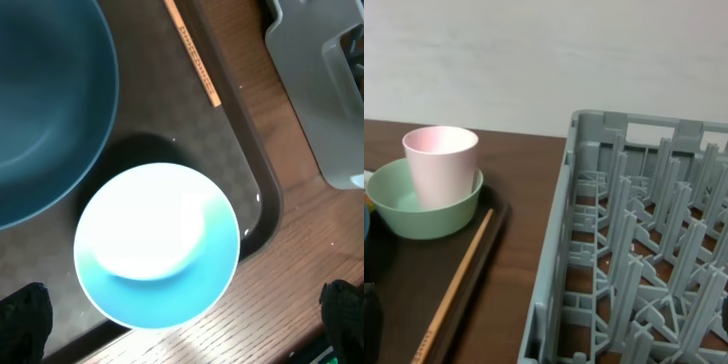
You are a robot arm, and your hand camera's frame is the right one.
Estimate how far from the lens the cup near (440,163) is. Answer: 0.337 m
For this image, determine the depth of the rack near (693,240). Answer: 0.265 m
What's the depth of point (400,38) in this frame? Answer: 0.561 m
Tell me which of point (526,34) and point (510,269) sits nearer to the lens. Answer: point (510,269)
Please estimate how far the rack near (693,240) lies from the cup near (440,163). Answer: 0.234 m
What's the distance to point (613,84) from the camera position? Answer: 0.557 m
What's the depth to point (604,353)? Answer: 0.253 m
